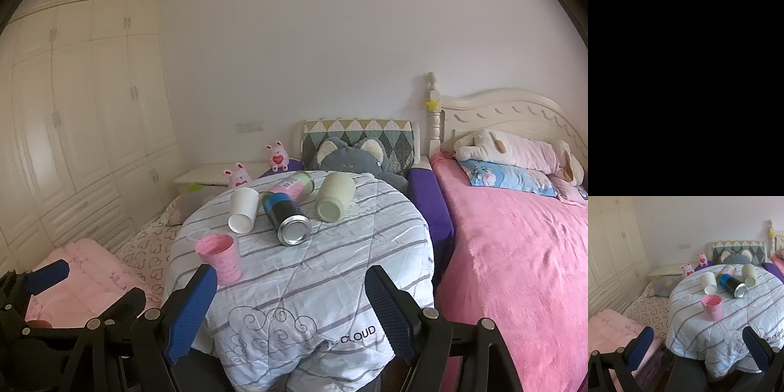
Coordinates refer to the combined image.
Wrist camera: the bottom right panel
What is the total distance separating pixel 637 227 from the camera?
5.750 ft

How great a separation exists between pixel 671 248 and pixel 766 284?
1.687m

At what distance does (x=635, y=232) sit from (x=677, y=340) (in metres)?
2.232

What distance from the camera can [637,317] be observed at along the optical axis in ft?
3.820

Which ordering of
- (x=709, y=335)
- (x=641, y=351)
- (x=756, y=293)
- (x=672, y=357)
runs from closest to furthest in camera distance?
(x=641, y=351) < (x=709, y=335) < (x=756, y=293) < (x=672, y=357)

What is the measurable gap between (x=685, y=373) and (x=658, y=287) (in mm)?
1198

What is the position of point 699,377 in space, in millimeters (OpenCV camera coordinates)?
(47, 354, 350)

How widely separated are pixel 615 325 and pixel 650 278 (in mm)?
1206

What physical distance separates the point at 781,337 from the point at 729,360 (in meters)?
0.196

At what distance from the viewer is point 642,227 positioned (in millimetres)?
1726

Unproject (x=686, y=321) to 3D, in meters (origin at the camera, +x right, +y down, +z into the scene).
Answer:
(0.002, 0.092, 0.357)

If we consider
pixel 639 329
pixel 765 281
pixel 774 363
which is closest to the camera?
pixel 774 363

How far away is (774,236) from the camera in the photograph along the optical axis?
2.698 feet

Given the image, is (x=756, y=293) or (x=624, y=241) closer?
(x=756, y=293)

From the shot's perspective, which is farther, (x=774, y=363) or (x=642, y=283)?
(x=642, y=283)

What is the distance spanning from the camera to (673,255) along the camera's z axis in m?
1.826

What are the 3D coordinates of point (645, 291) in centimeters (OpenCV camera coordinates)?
(-66.9, -4.8, 168.8)

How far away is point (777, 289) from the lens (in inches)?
13.46

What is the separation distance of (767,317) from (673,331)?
1.129 feet

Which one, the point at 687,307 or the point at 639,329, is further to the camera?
the point at 639,329

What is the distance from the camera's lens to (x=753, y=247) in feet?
3.248

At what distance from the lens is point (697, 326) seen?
1.073 ft

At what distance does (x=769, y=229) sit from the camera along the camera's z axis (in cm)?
85.8
